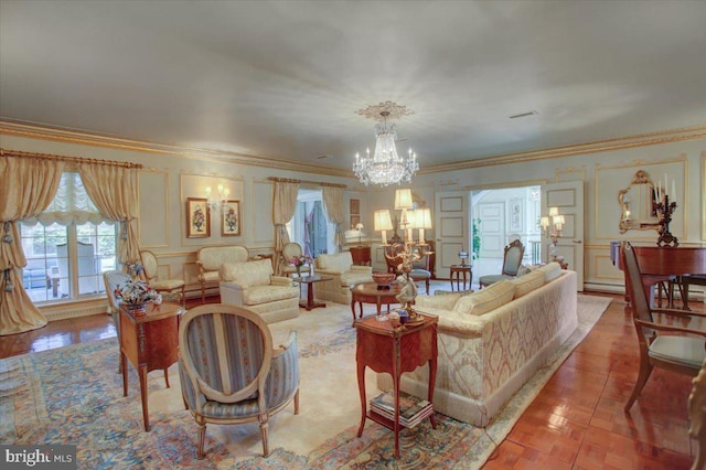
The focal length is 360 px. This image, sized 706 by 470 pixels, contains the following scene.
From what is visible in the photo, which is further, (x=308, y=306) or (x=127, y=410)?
(x=308, y=306)

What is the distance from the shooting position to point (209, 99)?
4.06 metres

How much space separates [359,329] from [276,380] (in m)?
0.59

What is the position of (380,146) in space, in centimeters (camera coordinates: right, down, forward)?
(37, -122, 489)

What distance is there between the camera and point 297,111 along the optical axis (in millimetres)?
4504

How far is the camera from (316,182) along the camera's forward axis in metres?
8.77

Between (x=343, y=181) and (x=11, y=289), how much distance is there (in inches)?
265

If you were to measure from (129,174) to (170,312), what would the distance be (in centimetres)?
427

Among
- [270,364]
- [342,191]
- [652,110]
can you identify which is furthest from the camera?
[342,191]

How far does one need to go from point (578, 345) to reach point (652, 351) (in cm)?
163

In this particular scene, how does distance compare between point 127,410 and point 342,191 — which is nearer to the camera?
point 127,410

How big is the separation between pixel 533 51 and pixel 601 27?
49 centimetres

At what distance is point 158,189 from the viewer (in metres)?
6.30

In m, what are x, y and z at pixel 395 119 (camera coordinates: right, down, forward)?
(0.58, -1.57, 4.85)

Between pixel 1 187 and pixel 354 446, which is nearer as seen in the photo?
pixel 354 446

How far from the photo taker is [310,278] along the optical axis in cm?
588

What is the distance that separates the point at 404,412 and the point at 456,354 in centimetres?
53

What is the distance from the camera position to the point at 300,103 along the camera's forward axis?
13.8ft

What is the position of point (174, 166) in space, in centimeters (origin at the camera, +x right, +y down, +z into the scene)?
(-325, -126, 650)

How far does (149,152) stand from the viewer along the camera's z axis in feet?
20.3

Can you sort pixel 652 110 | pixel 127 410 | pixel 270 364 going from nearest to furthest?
pixel 270 364 < pixel 127 410 < pixel 652 110

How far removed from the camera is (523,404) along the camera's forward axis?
8.77 ft

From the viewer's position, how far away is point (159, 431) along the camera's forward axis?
242 centimetres
